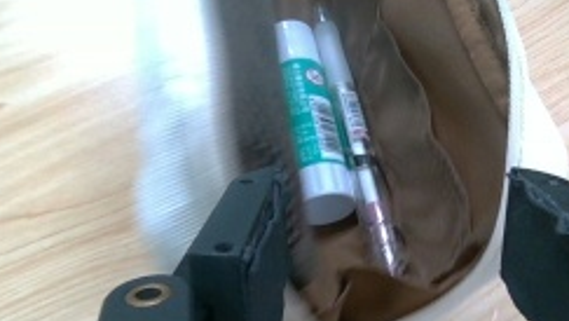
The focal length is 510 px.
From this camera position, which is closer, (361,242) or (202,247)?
(202,247)

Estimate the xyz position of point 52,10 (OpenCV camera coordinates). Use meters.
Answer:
(-0.118, -0.077, 0.285)

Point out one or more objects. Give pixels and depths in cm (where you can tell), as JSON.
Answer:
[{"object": "slim clear pen", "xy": [359, 158]}, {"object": "green label", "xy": [310, 123], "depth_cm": 21.1}]

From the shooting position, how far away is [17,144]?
23.7 cm

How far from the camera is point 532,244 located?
3.46 inches

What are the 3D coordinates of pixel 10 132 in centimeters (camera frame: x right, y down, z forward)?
(-11.9, -1.2, 24.1)

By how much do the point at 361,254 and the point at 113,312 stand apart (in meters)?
0.129

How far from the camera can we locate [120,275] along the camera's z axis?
7.89 inches

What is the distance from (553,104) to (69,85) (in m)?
0.237

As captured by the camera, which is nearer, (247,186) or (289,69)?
(247,186)

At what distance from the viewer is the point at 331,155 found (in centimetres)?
20.1

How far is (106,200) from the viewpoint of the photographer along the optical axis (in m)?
0.219

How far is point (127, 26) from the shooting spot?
27.8 centimetres

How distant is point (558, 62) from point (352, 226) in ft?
0.525

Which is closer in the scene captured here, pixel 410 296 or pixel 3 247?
pixel 410 296

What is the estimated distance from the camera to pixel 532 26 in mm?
278

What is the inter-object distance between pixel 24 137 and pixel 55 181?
0.029 meters

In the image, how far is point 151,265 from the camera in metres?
0.202
